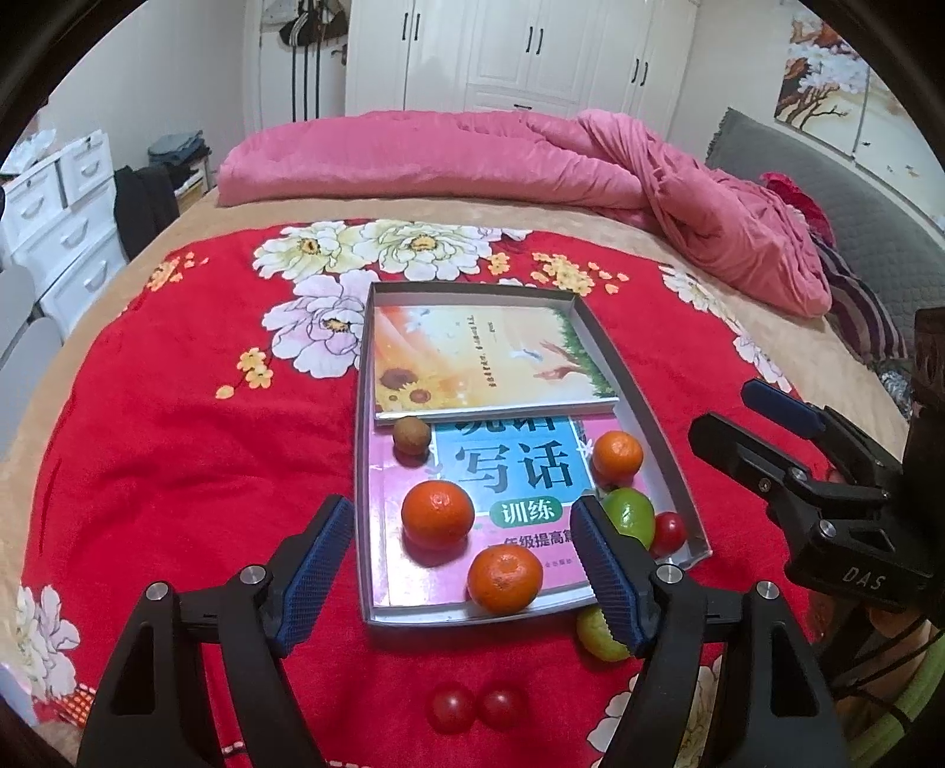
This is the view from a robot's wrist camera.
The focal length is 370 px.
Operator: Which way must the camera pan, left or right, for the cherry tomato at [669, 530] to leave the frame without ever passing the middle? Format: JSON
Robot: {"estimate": "left"}
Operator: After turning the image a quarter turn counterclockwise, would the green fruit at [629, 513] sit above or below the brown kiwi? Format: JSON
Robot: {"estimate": "above"}
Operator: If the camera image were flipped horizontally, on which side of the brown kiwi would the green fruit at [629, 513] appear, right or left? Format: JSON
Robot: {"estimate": "left"}
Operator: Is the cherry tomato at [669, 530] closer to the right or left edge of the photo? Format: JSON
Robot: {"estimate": "right"}
